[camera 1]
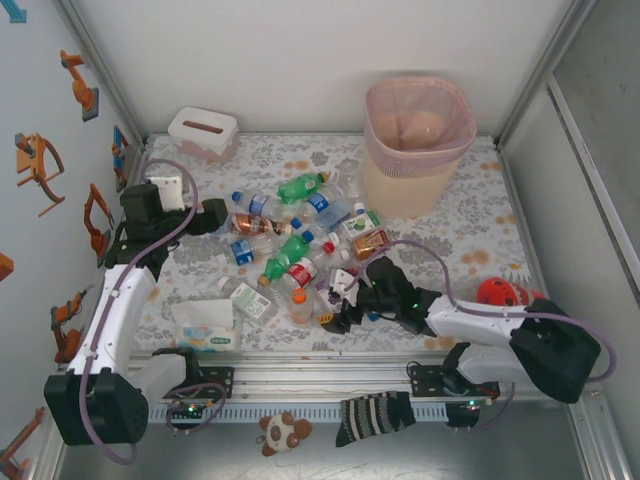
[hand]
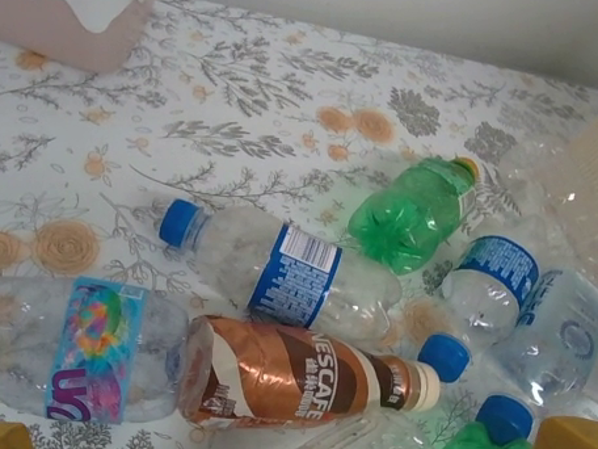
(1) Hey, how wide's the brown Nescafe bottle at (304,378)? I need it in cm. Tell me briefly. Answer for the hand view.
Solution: roughly 4.8 centimeters
